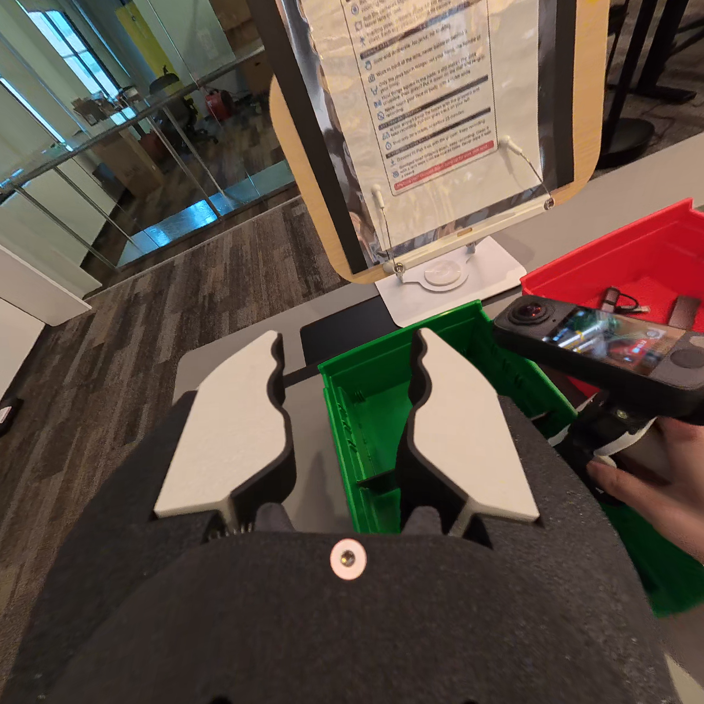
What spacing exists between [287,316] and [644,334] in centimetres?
52.7

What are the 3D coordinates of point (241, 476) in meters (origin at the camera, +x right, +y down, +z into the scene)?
(-0.025, 0.028, 0.066)

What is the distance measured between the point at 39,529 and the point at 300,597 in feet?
7.19

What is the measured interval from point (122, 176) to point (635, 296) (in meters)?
5.51

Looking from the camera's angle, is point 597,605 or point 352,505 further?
point 352,505

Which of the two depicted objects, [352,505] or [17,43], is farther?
[17,43]

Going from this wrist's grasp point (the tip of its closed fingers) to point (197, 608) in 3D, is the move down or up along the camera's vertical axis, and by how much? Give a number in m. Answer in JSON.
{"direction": "down", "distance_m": 0.046}

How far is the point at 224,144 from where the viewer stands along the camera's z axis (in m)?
4.37

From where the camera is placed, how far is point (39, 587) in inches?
49.19

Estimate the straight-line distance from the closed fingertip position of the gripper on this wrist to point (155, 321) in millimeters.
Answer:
2486

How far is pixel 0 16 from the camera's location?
3.51 metres

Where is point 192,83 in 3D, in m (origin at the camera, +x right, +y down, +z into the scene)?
(-1.096, -1.844, 2.028)

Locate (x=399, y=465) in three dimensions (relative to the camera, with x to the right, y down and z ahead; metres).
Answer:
(0.013, 0.031, 0.081)

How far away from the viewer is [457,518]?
0.211 feet

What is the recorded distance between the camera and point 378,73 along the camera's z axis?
285 millimetres

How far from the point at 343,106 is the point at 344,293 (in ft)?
1.04

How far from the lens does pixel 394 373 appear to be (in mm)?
411

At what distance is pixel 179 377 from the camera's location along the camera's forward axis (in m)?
0.59

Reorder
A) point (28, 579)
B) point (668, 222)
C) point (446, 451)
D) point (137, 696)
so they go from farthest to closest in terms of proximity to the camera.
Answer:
1. point (28, 579)
2. point (668, 222)
3. point (446, 451)
4. point (137, 696)

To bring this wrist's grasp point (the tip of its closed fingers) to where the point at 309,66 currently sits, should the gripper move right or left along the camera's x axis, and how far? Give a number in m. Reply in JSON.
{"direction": "left", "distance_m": 0.038}

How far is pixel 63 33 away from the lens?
13.767 feet

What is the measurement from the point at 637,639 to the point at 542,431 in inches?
11.94

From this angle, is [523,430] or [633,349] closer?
[523,430]

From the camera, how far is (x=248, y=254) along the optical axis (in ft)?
7.49

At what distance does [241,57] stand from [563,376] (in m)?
3.01

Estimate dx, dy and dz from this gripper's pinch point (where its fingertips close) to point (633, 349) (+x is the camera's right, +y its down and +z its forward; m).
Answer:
(0.151, 0.007, 0.013)

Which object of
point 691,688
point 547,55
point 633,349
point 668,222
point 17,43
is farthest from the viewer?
point 17,43
